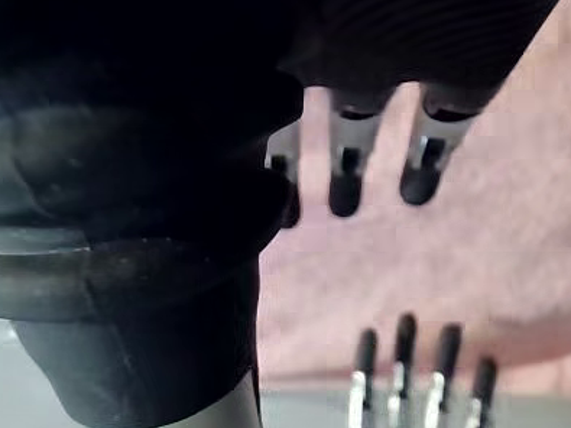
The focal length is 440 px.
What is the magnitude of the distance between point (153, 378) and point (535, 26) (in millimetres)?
93

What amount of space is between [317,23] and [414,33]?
19 millimetres

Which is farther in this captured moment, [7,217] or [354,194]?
[354,194]

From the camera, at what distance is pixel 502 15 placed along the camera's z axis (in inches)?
2.98

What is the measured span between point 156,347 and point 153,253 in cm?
1.8

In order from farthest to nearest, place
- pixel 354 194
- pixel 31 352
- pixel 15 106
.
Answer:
pixel 354 194 > pixel 31 352 > pixel 15 106

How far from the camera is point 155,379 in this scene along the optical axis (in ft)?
0.25

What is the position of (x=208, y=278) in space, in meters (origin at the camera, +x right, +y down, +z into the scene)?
(-0.012, 0.010, 0.070)

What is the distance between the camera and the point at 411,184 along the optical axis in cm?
16.2

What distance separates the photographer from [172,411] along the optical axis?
0.08 metres

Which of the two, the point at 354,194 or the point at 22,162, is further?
the point at 354,194

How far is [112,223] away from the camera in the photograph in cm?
6.2

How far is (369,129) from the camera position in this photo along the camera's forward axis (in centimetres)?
14.1

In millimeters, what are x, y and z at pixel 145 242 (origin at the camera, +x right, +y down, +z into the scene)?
(-20, 4, 65)

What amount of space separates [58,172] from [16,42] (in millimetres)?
15

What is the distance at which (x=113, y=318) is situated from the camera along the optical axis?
2.63 inches

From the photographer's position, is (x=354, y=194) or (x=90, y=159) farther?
(x=354, y=194)

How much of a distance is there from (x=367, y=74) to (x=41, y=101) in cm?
6.0

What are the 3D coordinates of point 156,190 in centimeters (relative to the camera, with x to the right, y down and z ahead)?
(-1.7, -0.3, 6.1)

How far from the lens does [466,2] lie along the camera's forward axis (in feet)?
0.24

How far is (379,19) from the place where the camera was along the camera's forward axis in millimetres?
76

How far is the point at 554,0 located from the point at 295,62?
0.156ft

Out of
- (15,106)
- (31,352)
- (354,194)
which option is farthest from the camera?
(354,194)
